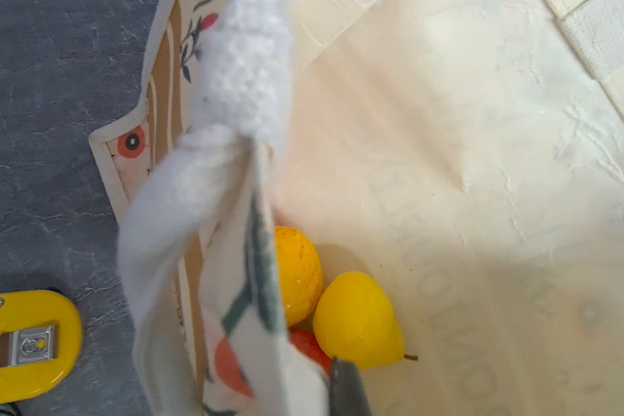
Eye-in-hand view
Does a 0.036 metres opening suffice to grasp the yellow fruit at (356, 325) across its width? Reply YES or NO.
NO.

